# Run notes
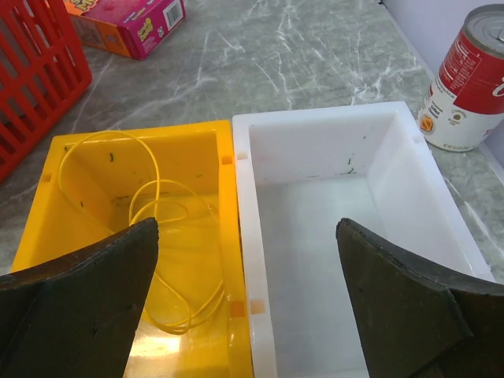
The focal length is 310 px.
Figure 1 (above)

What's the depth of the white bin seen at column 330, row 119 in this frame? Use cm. 20.7 centimeters
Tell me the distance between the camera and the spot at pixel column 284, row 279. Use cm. 22.7 centimeters
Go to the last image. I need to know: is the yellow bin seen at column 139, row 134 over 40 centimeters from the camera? nope
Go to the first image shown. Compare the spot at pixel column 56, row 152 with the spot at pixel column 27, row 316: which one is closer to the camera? the spot at pixel column 27, row 316
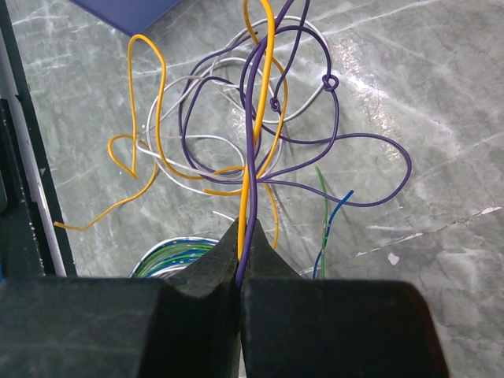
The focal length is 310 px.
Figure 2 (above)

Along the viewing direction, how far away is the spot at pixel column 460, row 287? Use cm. 16.9 centimeters
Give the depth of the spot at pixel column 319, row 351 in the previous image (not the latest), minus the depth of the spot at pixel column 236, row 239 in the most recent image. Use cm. 9.1 centimeters
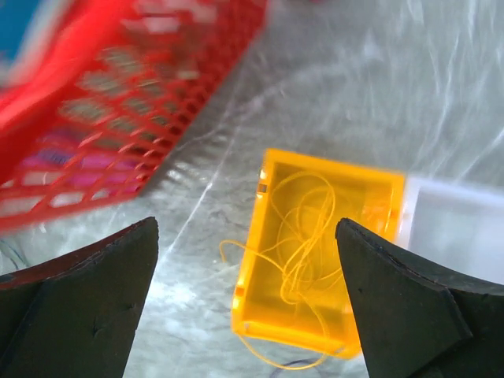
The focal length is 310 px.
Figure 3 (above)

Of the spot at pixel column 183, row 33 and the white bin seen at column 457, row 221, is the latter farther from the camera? yep
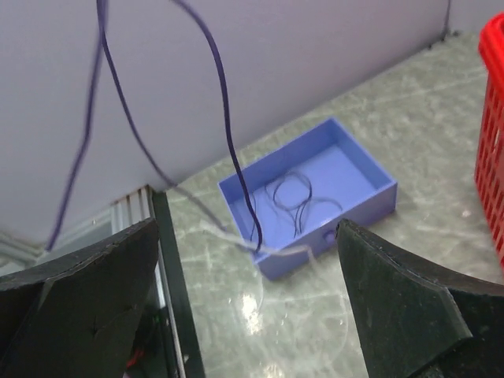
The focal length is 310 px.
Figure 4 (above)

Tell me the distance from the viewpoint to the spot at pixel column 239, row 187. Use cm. 55.2 centimeters
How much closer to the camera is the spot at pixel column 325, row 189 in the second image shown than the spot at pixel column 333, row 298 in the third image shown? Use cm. 13.1 centimeters
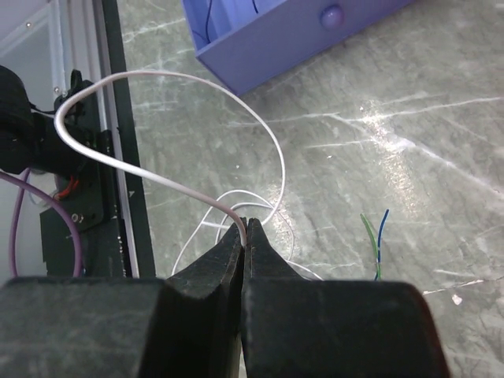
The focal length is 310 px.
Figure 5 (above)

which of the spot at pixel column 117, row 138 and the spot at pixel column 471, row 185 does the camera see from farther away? the spot at pixel column 117, row 138
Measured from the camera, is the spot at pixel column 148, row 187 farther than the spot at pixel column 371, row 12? yep
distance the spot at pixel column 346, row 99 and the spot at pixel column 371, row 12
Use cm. 7.6 centimeters
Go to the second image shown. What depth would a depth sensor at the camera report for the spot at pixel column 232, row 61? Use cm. 22.4 centimeters
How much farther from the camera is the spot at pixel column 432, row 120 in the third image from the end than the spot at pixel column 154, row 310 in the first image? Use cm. 12.2 centimeters
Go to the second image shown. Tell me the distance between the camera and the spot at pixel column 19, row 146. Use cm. 31.7 centimeters
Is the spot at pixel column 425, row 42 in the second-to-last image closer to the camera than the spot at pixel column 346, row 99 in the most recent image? nope
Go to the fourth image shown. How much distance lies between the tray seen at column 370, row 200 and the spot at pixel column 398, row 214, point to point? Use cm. 7.9 centimeters
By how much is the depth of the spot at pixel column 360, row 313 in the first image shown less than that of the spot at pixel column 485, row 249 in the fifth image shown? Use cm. 9.9 centimeters
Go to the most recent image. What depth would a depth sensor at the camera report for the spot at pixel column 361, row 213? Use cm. 25.3 centimeters
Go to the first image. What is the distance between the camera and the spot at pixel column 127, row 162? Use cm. 22.1 centimeters
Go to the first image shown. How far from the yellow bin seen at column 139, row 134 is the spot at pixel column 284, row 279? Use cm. 14.4 centimeters
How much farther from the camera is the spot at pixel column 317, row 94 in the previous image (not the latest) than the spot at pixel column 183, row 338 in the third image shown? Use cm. 31.9 centimeters
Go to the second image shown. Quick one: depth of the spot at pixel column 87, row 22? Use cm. 28.1 centimeters
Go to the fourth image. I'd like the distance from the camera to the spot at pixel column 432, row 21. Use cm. 62.9 centimeters
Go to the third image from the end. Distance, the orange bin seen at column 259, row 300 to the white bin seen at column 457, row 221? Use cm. 22.8 centimeters
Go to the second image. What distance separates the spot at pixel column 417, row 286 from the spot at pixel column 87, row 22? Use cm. 34.0 centimeters
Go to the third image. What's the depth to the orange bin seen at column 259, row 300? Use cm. 33.1 centimeters
